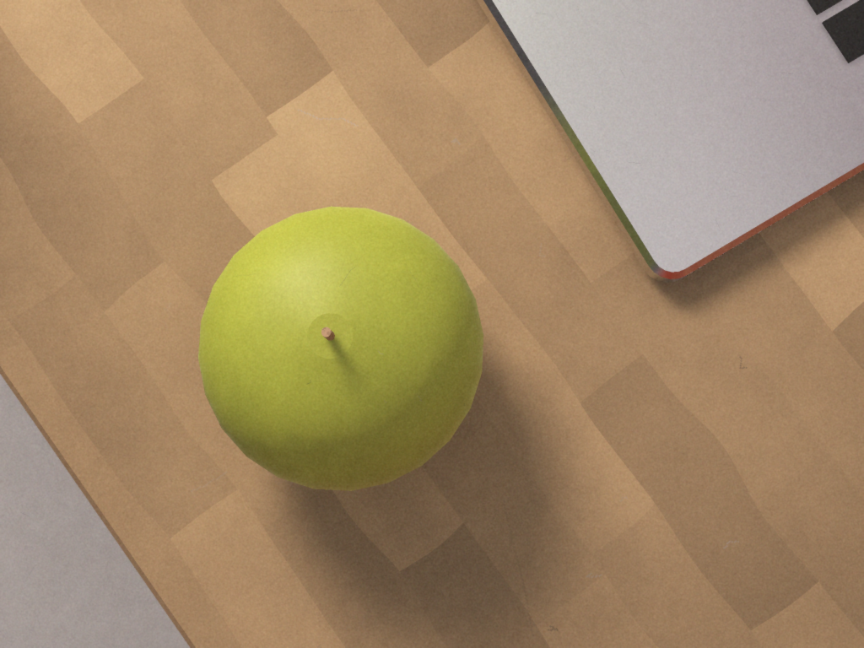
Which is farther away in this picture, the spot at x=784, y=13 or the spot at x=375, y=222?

The spot at x=784, y=13

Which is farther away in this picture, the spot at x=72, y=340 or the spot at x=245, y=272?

The spot at x=72, y=340

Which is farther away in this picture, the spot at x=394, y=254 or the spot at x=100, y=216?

The spot at x=100, y=216

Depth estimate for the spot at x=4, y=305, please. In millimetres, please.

375 millimetres

